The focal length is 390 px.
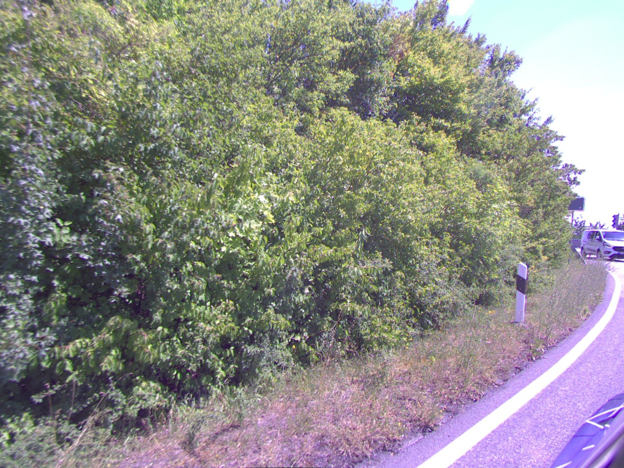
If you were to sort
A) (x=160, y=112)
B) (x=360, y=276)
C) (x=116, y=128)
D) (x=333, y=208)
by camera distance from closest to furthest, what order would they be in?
(x=160, y=112)
(x=116, y=128)
(x=360, y=276)
(x=333, y=208)

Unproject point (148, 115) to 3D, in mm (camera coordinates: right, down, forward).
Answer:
(-1244, -868, 2860)

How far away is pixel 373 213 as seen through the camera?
5.80m

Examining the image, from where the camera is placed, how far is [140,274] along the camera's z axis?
309 cm

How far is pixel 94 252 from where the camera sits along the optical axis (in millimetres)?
2869

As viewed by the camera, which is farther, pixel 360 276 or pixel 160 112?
pixel 360 276

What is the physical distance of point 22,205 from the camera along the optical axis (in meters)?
2.33

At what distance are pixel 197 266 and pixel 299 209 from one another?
72.6 inches

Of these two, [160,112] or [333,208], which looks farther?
[333,208]

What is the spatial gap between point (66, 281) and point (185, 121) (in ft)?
5.30

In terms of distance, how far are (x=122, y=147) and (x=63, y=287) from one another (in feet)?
4.36

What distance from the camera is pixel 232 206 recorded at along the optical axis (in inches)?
156

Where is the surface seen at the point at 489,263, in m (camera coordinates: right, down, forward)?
(3.97, 0.63, 8.97)

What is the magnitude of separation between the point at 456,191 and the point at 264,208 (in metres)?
4.71

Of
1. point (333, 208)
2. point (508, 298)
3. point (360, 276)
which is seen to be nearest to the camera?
point (360, 276)

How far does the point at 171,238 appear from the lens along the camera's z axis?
9.16 feet

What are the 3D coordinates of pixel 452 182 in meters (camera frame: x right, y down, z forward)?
(2.80, -1.00, 7.90)

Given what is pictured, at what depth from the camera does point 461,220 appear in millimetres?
8015

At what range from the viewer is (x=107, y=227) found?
2.65m

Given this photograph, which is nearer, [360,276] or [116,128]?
[116,128]

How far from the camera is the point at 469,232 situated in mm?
7439

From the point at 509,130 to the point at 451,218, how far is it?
7555 millimetres

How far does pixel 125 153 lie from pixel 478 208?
21.9 feet
